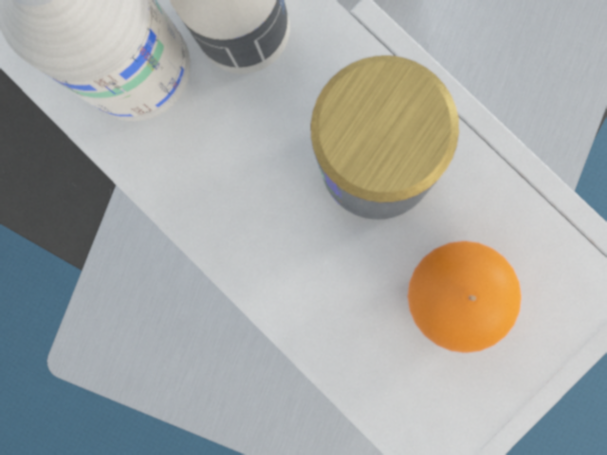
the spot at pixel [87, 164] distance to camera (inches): 35.4
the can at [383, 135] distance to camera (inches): 14.6
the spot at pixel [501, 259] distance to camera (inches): 17.5
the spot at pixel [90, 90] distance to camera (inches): 16.5
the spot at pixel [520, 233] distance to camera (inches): 19.1
